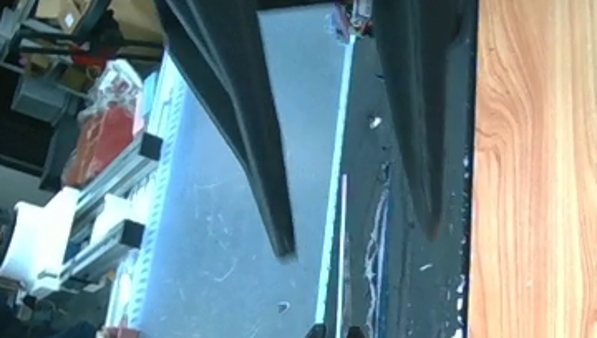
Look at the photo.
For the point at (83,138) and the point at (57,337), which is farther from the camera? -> the point at (83,138)
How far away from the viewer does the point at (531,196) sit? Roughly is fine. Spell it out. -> thirteen inches
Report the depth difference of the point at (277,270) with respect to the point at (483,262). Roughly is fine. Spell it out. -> seven inches
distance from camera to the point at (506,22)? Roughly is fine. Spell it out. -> fifteen inches
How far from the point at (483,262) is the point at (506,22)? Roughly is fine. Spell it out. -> five inches
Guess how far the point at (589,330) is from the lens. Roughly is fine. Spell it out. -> eleven inches
